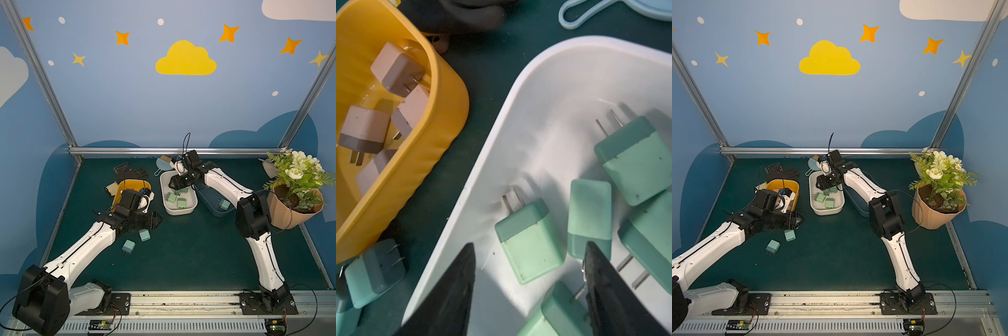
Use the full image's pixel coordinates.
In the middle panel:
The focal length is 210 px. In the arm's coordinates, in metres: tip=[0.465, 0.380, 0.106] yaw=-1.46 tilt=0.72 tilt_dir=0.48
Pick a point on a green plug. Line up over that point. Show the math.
Green plug: pixel (562, 305)
Spot straight below the gripper: (558, 233)
Error right in the picture ≈ 0.002 m
Error up in the picture ≈ -0.043 m
Picture right, in the arm's axes = (cos(yaw), sin(yaw)) = (cos(-1.46), sin(-1.46)) = (0.111, -0.994)
Picture up, in the arm's axes = (-sin(yaw), cos(yaw)) = (0.994, 0.111)
Move = error right × picture right + error up × picture up = 0.002 × (0.111, -0.994) + (-0.043) × (0.994, 0.111) = (-0.043, -0.007) m
New position = tip + move = (0.465, 0.380) + (-0.043, -0.007) = (0.422, 0.373) m
Distance to move = √((-0.043)² + (-0.007)²) = 0.044 m
Lined up before moving (within 0.02 m)? 0.044 ≥ 0.02, so no
